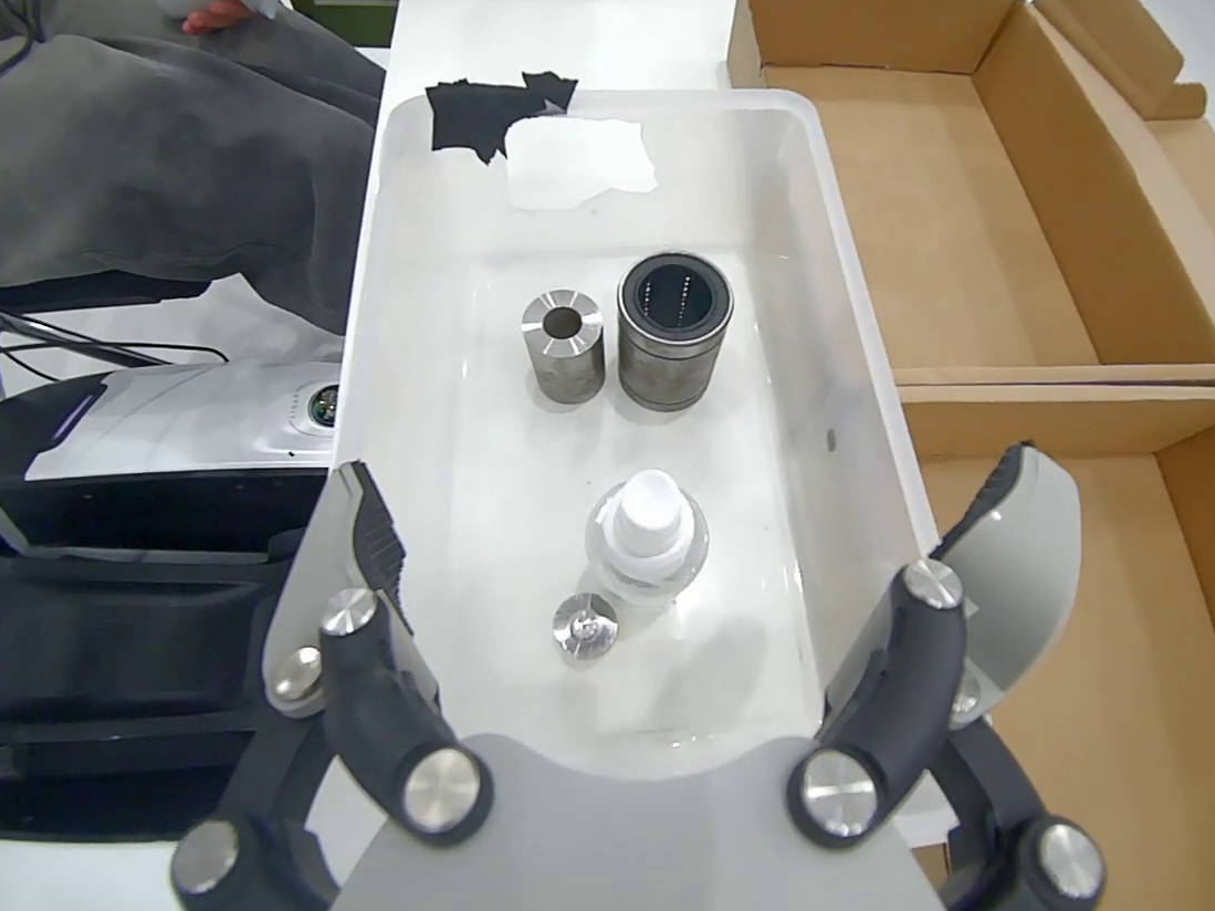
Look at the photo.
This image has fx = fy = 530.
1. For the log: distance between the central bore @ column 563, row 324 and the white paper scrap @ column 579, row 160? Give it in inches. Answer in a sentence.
Taking depth into account, the central bore @ column 563, row 324 and the white paper scrap @ column 579, row 160 are 3.4 inches apart.
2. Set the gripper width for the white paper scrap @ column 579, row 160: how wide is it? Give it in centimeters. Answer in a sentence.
Width-wise, the white paper scrap @ column 579, row 160 comes in at 4.4 centimeters.
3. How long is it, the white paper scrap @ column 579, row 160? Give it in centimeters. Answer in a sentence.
In real life, the white paper scrap @ column 579, row 160 is about 7.3 centimeters long.
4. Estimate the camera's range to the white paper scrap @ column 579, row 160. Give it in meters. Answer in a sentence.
The white paper scrap @ column 579, row 160 has a depth from the camera of 0.264 meters.
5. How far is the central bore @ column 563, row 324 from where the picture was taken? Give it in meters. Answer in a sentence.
The camera sees the central bore @ column 563, row 324 at a depth of 0.256 meters.
